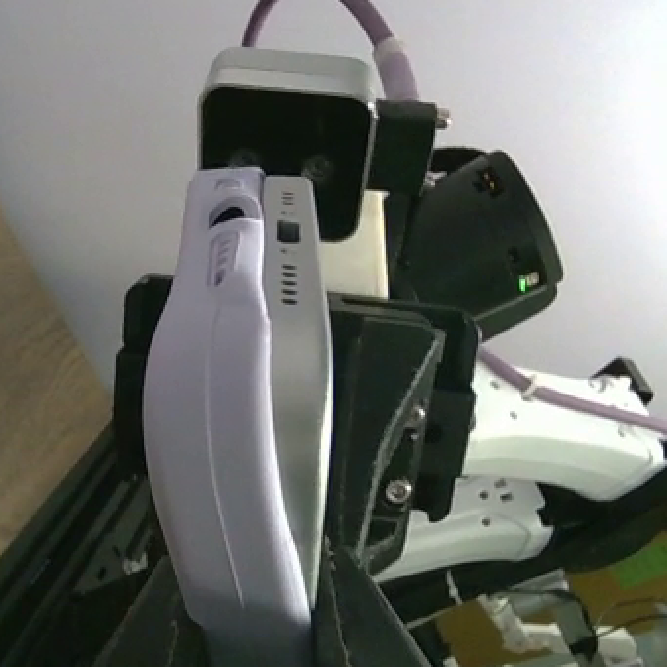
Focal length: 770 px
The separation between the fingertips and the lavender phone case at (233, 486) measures 26 millimeters.
